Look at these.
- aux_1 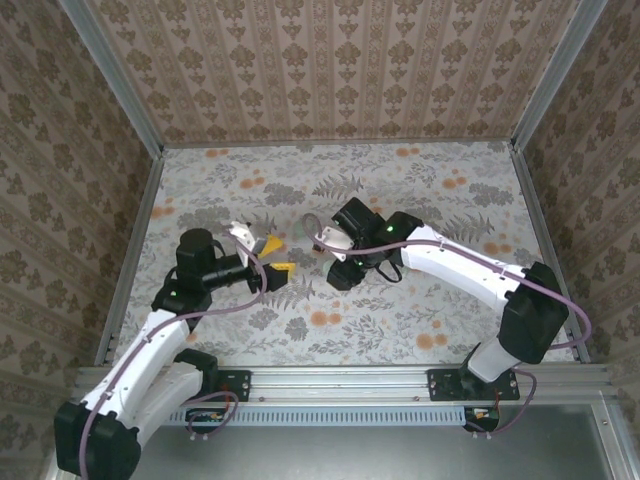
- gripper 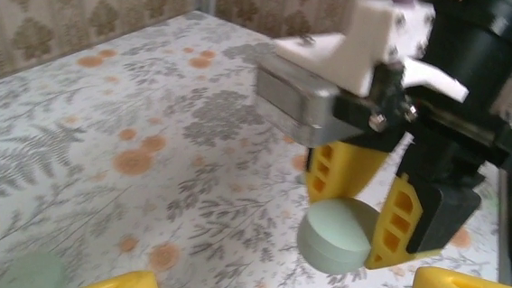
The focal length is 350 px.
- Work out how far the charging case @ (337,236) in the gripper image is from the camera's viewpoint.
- Estimated at 0.186 m.
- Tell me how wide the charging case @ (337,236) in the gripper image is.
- I'd estimate 0.040 m.
